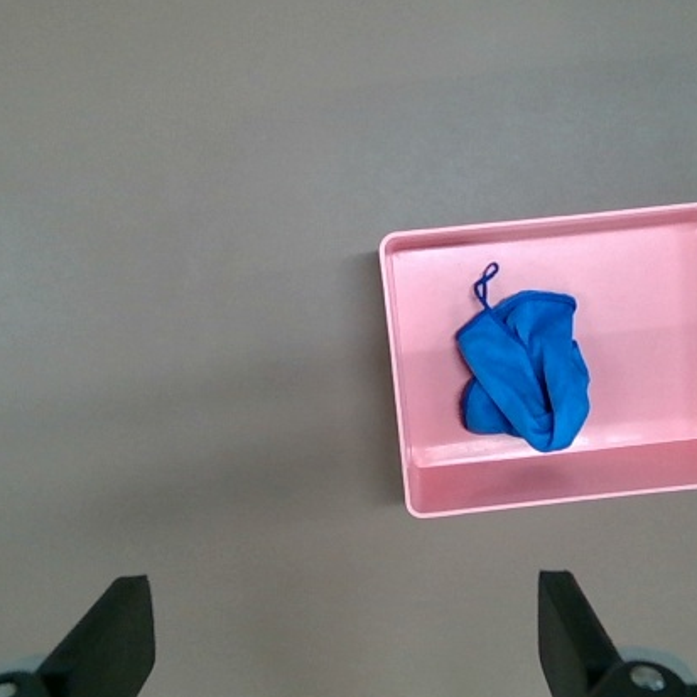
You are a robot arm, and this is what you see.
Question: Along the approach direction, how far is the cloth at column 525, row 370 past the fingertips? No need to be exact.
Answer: I'd say 0.43m.

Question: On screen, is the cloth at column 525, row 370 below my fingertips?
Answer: No.

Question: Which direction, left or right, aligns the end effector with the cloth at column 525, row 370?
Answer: Right.

